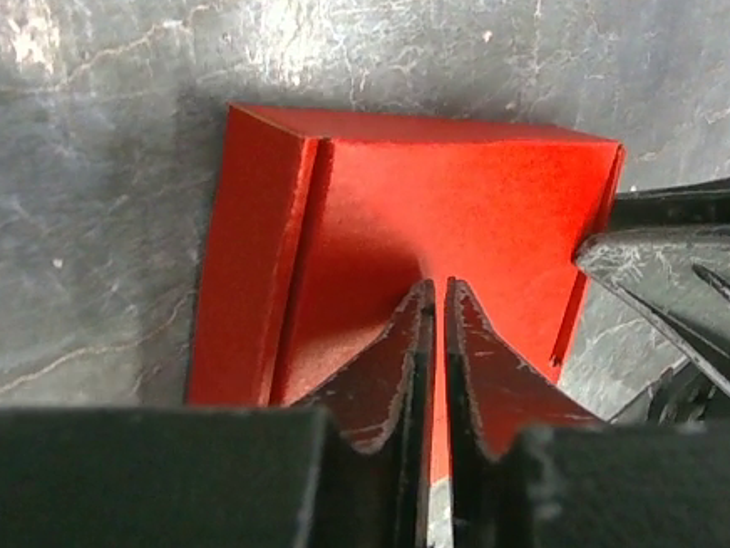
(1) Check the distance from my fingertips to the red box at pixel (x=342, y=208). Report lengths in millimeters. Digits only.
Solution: 38
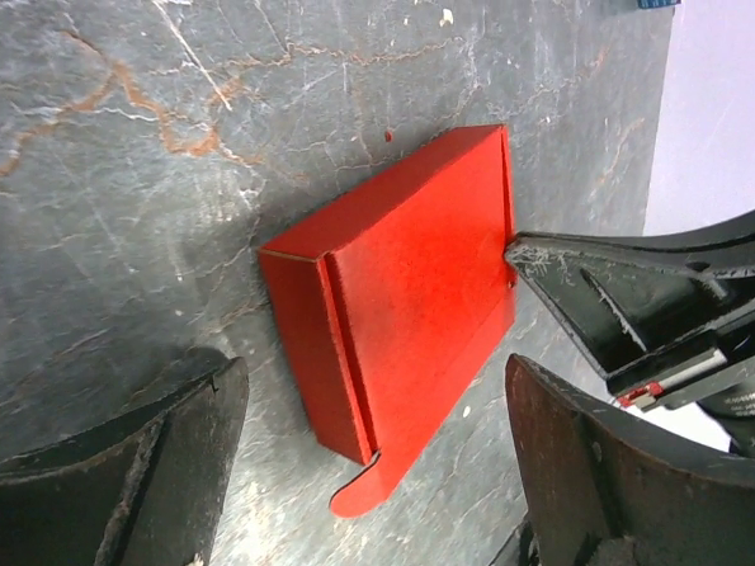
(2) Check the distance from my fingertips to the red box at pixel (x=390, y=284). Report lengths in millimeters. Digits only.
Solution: 28
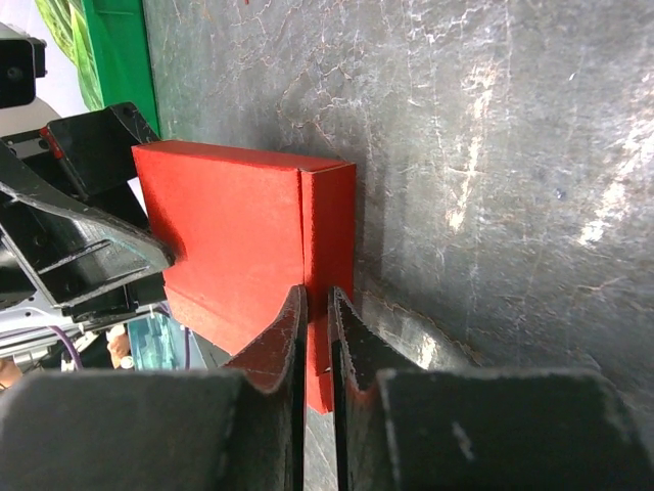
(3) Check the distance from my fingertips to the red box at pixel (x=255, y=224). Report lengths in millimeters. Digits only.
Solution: 36
